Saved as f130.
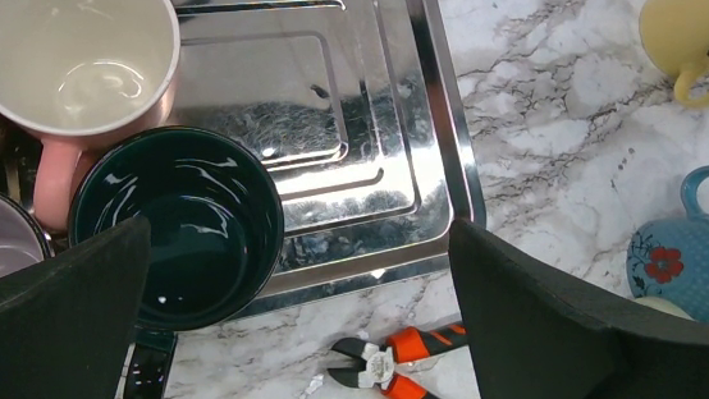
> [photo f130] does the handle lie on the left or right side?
Left.
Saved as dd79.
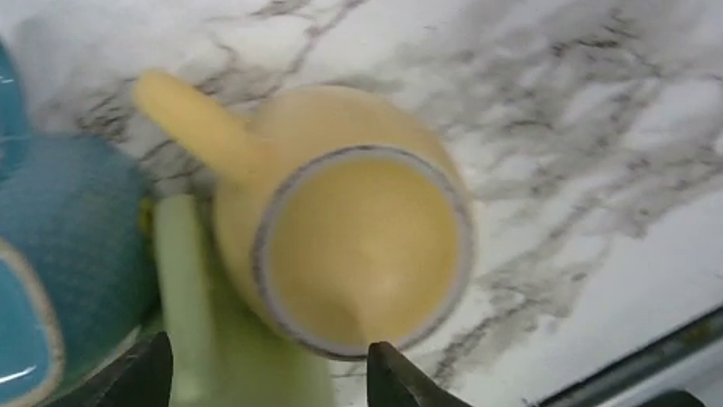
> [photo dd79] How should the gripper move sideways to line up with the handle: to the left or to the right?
Left.
